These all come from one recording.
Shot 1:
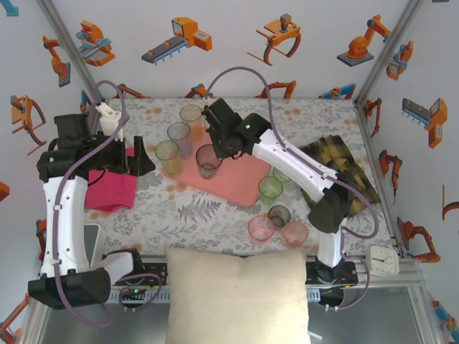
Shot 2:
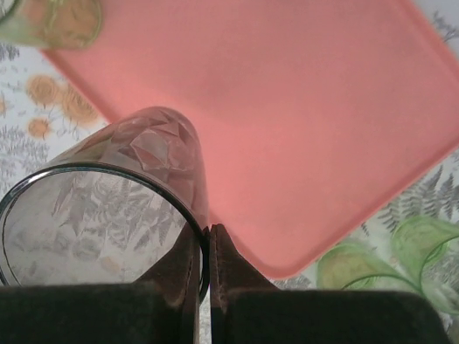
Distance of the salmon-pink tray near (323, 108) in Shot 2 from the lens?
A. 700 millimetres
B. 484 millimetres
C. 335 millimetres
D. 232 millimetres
C
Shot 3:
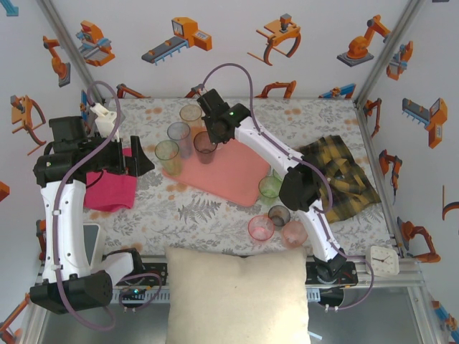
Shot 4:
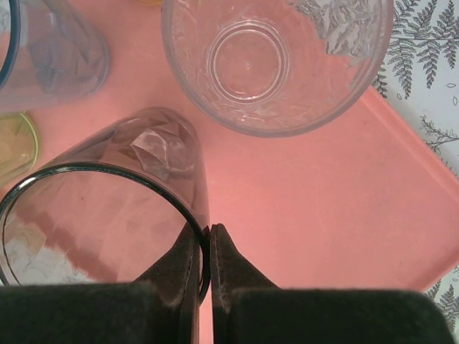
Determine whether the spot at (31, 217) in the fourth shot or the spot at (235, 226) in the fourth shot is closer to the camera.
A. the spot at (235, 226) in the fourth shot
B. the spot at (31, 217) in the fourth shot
B
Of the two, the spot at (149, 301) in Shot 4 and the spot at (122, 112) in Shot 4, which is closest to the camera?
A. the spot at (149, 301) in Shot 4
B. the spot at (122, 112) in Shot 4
A
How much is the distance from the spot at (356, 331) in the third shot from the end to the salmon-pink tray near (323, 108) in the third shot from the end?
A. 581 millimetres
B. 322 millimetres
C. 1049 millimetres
B
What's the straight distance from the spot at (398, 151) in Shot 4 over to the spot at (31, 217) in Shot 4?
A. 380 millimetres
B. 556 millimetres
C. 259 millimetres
C
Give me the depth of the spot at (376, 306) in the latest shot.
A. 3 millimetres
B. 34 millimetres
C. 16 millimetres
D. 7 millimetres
B
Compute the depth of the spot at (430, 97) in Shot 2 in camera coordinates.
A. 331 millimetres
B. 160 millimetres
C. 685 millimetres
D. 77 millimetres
A
